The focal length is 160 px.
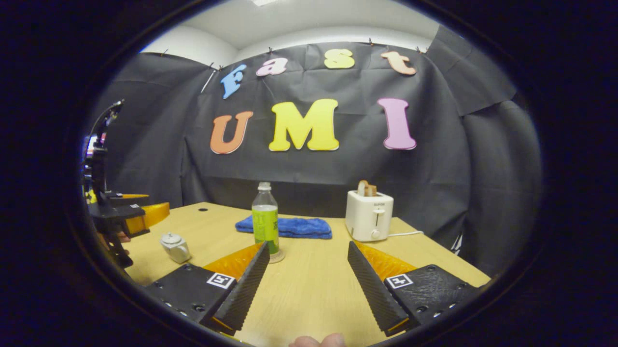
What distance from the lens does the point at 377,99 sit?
64.0 centimetres

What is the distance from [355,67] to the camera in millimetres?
692

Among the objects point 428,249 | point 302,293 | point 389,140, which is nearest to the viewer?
point 302,293

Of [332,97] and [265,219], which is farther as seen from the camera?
[332,97]

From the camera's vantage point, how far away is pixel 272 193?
2.449 feet

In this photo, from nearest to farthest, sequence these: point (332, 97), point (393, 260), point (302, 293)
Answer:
1. point (393, 260)
2. point (302, 293)
3. point (332, 97)

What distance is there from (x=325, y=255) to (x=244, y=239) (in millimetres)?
259

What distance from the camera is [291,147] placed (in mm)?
735

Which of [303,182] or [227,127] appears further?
[227,127]

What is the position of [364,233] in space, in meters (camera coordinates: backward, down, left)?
(-0.423, 0.193, -0.165)

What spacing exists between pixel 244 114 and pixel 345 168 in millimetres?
706

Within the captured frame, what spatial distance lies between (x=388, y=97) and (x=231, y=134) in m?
0.929

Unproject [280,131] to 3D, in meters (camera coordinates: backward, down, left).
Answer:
(-0.755, -0.268, 0.153)

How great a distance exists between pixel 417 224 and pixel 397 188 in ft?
0.751

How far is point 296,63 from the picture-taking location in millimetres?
787

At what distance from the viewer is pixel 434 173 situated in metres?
0.539

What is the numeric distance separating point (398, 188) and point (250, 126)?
0.853 m

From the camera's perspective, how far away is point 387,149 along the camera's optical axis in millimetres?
614

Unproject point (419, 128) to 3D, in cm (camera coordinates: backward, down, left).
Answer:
(-56.4, -26.2, -51.7)

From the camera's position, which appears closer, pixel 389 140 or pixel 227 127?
pixel 389 140

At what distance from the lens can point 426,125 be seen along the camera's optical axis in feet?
1.811

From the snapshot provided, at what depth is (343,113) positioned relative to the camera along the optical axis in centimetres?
68.4

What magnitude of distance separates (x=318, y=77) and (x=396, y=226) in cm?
97.5
